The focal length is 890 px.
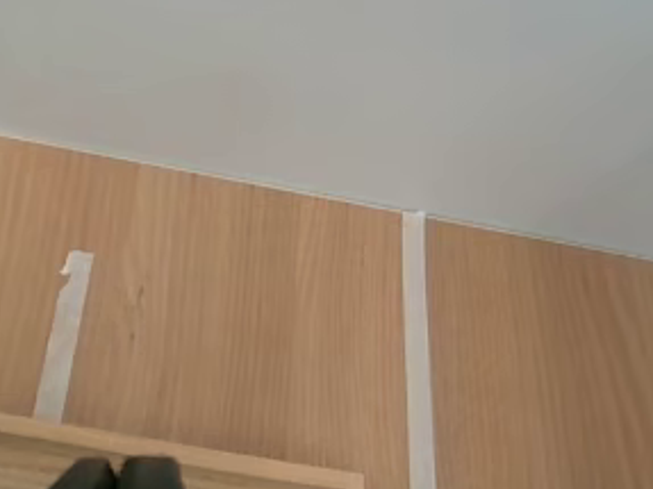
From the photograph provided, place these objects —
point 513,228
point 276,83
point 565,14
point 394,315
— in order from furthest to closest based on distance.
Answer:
1. point 513,228
2. point 394,315
3. point 276,83
4. point 565,14

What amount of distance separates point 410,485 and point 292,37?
20.0 cm

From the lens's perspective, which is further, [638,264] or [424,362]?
[638,264]

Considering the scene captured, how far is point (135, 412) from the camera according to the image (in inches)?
14.63

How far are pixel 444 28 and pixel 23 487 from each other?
24.9 cm

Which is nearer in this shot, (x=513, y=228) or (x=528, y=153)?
(x=528, y=153)

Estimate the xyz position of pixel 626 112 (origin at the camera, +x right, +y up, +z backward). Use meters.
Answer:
(0.131, 0.058, -0.407)

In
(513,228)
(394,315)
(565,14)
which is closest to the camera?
(565,14)

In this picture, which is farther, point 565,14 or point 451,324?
point 451,324

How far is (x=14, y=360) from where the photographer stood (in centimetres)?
36.7

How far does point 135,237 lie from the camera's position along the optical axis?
418 mm

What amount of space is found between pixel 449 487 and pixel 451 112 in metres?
0.17

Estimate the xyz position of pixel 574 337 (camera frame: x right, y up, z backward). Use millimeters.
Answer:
(123, -47, -459)

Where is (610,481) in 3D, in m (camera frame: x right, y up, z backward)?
(0.130, -0.109, -0.420)

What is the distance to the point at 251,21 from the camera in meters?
0.36

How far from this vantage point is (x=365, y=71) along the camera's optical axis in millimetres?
389

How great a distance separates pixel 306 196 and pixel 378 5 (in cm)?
12.8

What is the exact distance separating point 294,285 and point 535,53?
0.495 feet

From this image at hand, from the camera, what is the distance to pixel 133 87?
39.9 centimetres

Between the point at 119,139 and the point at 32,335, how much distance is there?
110mm

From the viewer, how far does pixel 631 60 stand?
1.247ft

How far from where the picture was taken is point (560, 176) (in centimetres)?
44.7

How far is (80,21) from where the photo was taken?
366mm
